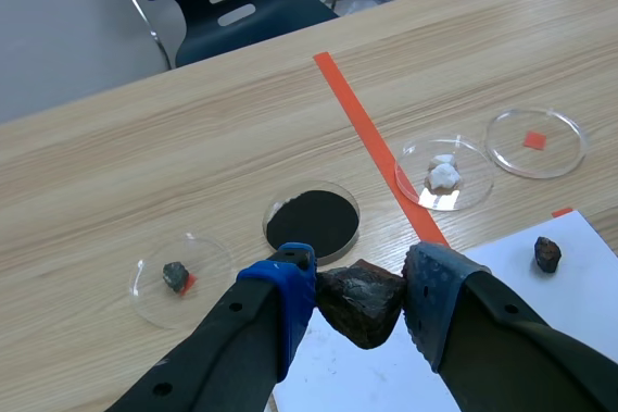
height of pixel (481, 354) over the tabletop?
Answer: It's 21.0 cm up.
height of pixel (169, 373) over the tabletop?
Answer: Its height is 23.8 cm.
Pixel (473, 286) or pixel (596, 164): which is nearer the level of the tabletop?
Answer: It's pixel (596, 164).
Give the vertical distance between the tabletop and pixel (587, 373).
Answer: It's 23.4 cm up.
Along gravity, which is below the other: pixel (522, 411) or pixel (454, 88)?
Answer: Pixel (454, 88) is lower.
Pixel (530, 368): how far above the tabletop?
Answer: It's 22.5 cm up.
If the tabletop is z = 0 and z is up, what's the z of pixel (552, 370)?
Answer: Its height is 23.1 cm.
